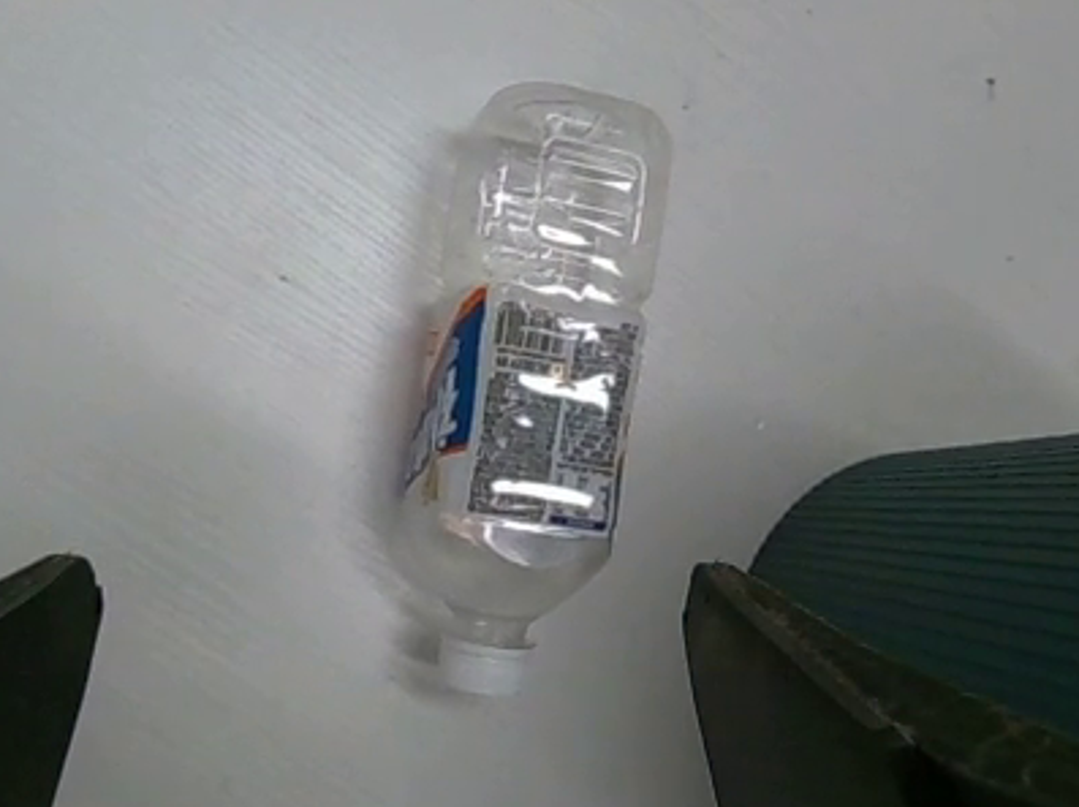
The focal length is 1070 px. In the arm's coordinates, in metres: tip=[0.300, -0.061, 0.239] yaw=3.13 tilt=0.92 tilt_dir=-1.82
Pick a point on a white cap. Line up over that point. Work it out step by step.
White cap: pixel (471, 669)
Where the gripper would land: (220, 514)
Gap right in the picture ≈ 0.075 m
Gap up in the picture ≈ -0.049 m
Picture right, in the arm's axes = (cos(yaw), sin(yaw)) = (cos(3.13), sin(3.13)) = (-1.000, 0.012)
Picture up, in the arm's axes = (-sin(yaw), cos(yaw)) = (-0.012, -1.000)
Move = gap right × picture right + gap up × picture up = 0.075 × (-1.000, 0.012) + (-0.049) × (-0.012, -1.000) = (-0.074, 0.050) m
Goal = tip + move = (0.300, -0.061) + (-0.074, 0.050) = (0.226, -0.011) m
Length of the move = √((-0.074)² + 0.050²) = 0.089 m
Lined up already (within 0.02 m)? 0.089 ≥ 0.02, so no
